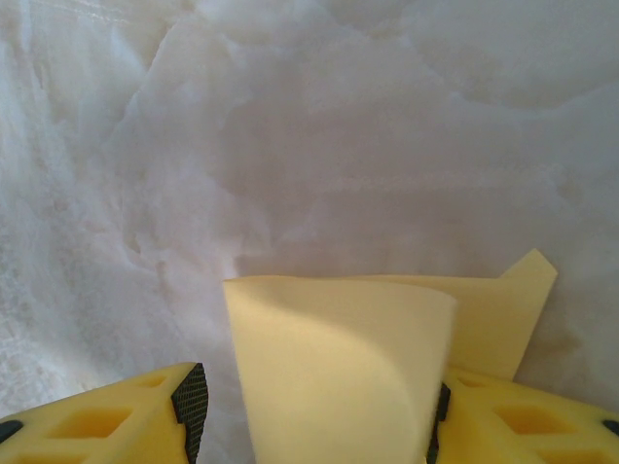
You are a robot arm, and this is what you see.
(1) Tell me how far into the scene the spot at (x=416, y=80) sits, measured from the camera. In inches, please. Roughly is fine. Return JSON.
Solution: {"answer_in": 3}
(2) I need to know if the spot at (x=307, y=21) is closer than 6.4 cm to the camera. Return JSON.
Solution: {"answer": false}
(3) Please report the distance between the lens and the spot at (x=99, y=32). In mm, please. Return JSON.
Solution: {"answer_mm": 146}
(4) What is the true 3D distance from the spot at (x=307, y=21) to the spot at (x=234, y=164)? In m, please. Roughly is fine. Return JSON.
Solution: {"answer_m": 0.05}
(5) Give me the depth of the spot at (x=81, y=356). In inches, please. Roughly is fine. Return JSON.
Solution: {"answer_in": 9}
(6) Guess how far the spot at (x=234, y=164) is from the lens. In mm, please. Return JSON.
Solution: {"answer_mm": 117}
